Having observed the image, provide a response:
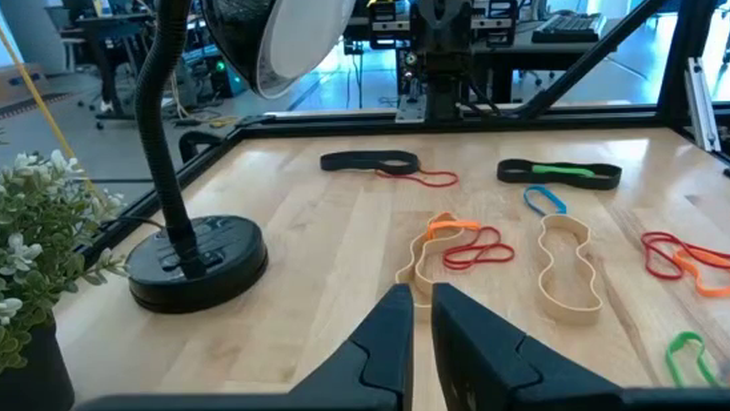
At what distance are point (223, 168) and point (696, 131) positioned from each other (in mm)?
698

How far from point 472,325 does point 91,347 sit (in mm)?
357

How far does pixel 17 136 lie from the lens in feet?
14.205

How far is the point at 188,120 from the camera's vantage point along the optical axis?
4.339 m

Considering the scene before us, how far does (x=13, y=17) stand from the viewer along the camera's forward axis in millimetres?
4736

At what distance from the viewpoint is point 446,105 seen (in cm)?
72.9

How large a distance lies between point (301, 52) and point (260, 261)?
20.0 cm

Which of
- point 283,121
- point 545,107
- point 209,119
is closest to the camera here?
point 545,107

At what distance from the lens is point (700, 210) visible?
43.7 centimetres

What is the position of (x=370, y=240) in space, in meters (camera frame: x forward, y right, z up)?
(0.443, 0.007, -0.036)

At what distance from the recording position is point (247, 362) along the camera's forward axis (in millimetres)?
307

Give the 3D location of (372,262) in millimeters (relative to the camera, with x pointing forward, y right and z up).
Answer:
(408, 7, -54)

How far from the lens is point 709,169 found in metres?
0.522

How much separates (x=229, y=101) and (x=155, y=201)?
15.243ft

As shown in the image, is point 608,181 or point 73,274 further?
point 608,181

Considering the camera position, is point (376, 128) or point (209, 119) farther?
point (209, 119)

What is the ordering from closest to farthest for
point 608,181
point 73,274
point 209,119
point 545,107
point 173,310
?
point 73,274 → point 173,310 → point 608,181 → point 545,107 → point 209,119

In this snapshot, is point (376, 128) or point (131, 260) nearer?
point (131, 260)

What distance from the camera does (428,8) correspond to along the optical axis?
0.521 m

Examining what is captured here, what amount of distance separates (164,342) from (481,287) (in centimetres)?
25.7

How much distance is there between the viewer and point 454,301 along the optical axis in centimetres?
9.2

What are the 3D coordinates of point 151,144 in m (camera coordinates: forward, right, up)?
(0.383, -0.186, 0.053)

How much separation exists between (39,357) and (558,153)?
1.998 ft
